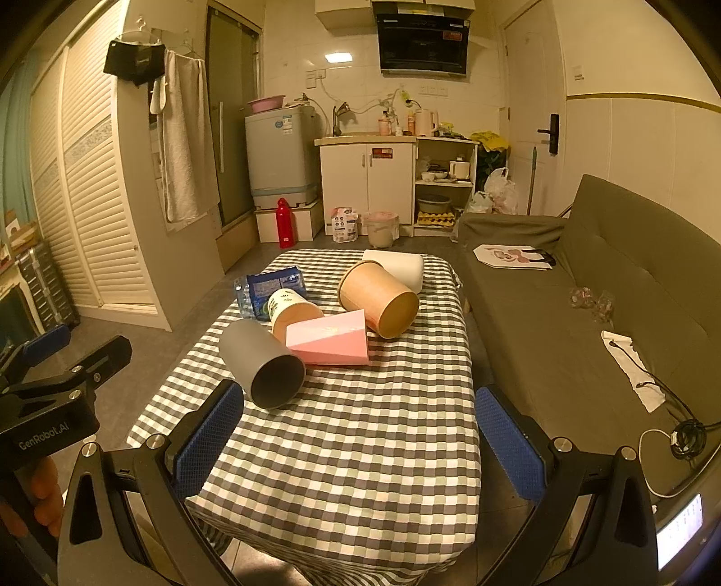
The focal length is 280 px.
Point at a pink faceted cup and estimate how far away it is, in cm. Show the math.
Location: (329, 338)
Edges: (323, 317), (329, 365)
Span in the image = √((329 - 323)² + (365 - 317)²) = 48 px
Real span ≈ 5.7 cm
Distance from the camera = focal length × real span / span in the image = 280 × 5.7 / 48 = 33.2 cm
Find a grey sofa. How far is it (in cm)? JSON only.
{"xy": [526, 315], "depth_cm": 73.0}
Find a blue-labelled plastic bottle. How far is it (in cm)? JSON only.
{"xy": [266, 289], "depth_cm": 39.8}
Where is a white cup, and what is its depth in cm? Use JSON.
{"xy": [399, 266], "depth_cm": 44.1}
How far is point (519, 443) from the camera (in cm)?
6.7
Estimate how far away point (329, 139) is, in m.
1.776
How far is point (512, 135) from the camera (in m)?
1.642
